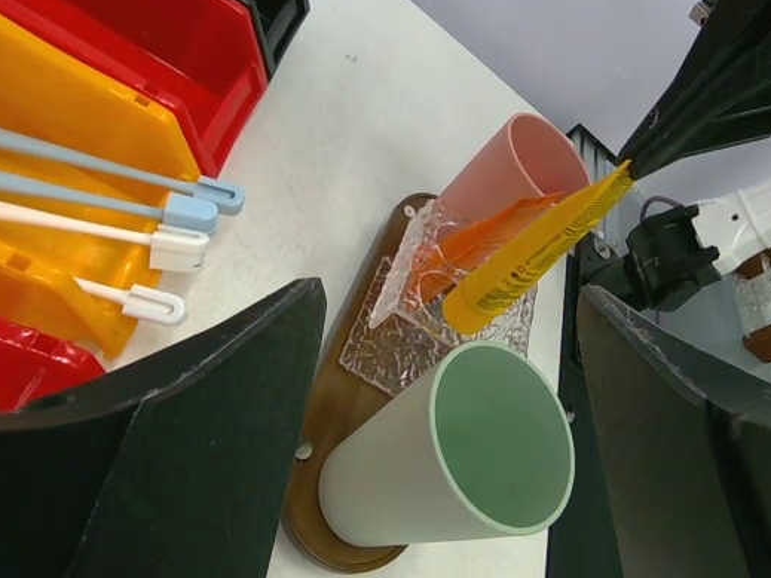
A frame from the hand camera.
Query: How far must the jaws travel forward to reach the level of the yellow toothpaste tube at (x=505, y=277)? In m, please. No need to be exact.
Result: 0.09
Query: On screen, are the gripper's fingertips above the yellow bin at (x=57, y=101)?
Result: no
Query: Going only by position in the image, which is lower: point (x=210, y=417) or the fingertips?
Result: point (x=210, y=417)
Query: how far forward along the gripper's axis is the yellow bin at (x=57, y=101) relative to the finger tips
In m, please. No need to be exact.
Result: 0.17
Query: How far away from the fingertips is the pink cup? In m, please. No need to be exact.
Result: 0.33
